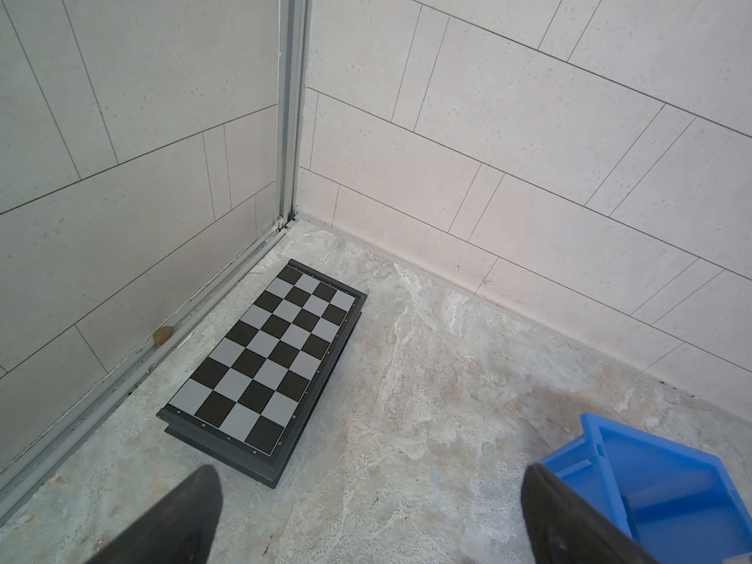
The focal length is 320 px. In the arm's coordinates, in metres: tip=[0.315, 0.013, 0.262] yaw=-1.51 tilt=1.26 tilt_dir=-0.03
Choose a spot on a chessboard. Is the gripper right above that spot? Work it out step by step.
Chessboard: pixel (266, 360)
Spot straight below the gripper: below the image
Gap right in the image ≈ -0.066 m
Gap up in the image ≈ 0.158 m
Image right, in the arm's axes = (cos(yaw), sin(yaw)) = (cos(-1.51), sin(-1.51)) = (0.061, -0.998)
Image up, in the arm's axes = (-sin(yaw), cos(yaw)) = (0.998, 0.061)
Move = gap right × image right + gap up × image up = -0.066 × (0.061, -0.998) + 0.158 × (0.998, 0.061) = (0.154, 0.076) m
New position = tip + move = (0.315, 0.013) + (0.154, 0.076) = (0.469, 0.089) m
Distance to move = √(0.154² + 0.076²) = 0.172 m
Lined up (within 0.02 m)? 0.172 ≥ 0.02, so no
